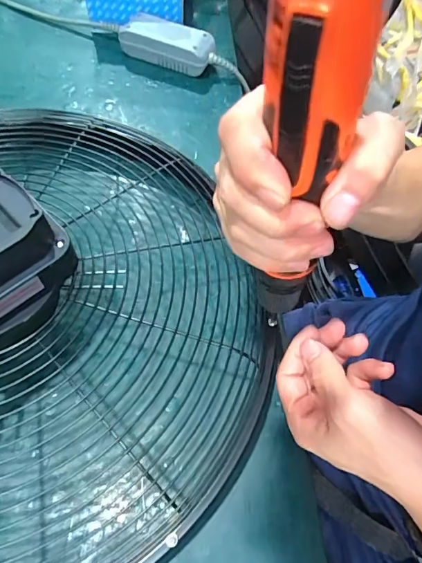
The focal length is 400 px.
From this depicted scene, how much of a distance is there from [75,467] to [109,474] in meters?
0.03

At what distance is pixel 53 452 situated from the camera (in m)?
0.31

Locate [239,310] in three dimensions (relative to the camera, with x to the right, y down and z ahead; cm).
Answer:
(2.6, 2.7, 36.9)

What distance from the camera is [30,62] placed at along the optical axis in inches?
21.07

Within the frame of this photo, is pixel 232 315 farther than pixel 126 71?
No

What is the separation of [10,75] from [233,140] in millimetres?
484

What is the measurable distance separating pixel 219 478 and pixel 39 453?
0.14 meters

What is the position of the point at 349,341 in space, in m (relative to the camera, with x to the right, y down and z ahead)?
(0.103, 0.044, 0.297)

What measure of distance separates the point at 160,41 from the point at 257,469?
513 mm

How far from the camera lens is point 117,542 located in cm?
28.0

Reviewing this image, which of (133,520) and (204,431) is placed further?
(204,431)

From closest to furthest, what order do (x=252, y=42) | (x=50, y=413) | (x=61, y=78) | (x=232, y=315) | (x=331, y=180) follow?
1. (x=331, y=180)
2. (x=50, y=413)
3. (x=232, y=315)
4. (x=61, y=78)
5. (x=252, y=42)

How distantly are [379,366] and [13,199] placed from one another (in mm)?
280

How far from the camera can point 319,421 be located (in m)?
0.26

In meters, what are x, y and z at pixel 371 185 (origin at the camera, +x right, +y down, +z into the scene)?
(0.071, -0.043, 0.177)

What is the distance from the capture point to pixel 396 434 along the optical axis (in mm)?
235

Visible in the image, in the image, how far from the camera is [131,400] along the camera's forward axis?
33.1cm

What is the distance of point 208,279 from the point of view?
1.267ft

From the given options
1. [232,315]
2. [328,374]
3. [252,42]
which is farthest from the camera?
[252,42]

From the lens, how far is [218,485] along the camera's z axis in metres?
0.30

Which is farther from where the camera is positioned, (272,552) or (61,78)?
(61,78)

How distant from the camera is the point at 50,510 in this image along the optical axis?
287mm

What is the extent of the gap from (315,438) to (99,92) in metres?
0.49
